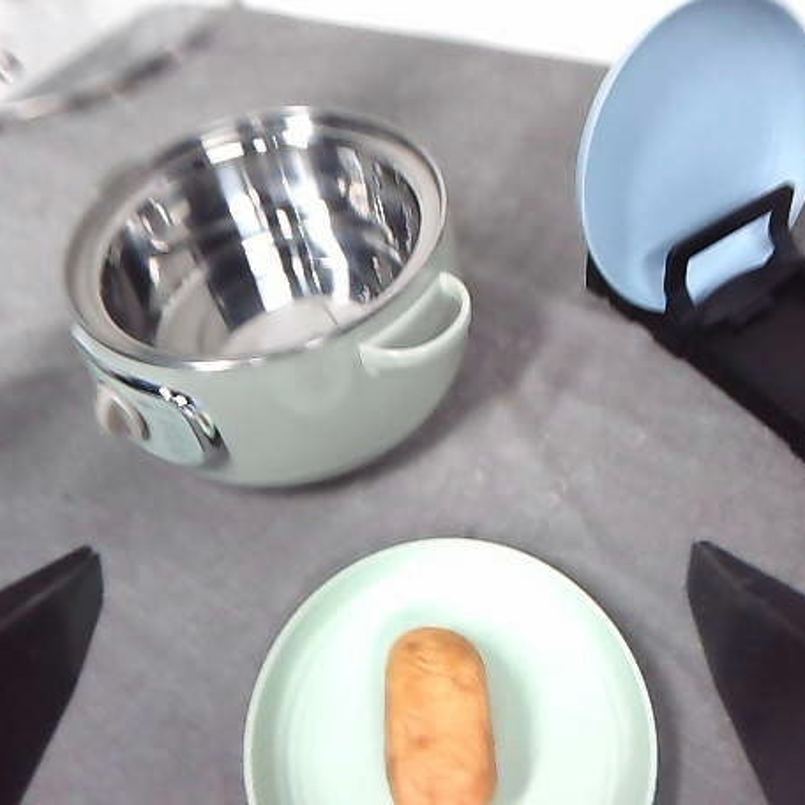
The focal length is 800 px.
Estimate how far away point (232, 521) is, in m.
0.515
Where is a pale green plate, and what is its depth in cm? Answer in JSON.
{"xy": [569, 703], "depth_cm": 40.7}
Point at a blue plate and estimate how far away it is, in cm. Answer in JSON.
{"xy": [707, 117], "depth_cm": 53.2}
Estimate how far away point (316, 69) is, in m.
0.875
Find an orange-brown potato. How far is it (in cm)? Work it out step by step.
Location: (440, 729)
Endpoints: (387, 716), (489, 716)
Span in pixels = 489 - 387 = 102 px
True span ≈ 4.7 cm
Distance = focal length · true span / span in pixels = 800 · 4.7 / 102 = 36.9 cm
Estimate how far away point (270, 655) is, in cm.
42.8
